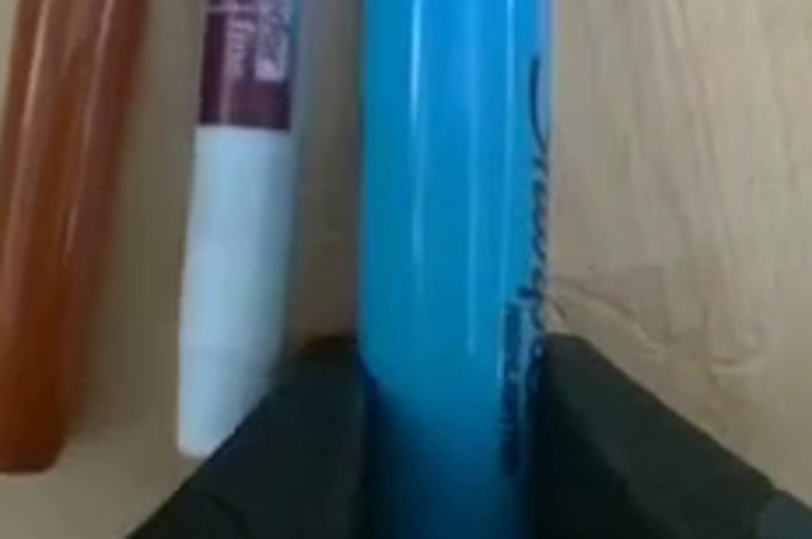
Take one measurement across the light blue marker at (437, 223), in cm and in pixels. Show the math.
Physical size: about 1.5 cm
Opposite edges: (360, 222), (542, 225)
Size in pixels = sqrt((542 - 360)^2 + (225 - 222)^2) = 182 px
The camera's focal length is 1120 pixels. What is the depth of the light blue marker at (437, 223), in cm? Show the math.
Distance = focal length * physical size / size in pixels = 1120 * 1.5 / 182 = 9.2 cm
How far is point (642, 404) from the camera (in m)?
0.087
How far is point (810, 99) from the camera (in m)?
0.110
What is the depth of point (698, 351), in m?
0.109
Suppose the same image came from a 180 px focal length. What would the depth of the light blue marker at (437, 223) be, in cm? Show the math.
Distance = focal length * physical size / size in pixels = 180 * 1.5 / 182 = 1.5 cm
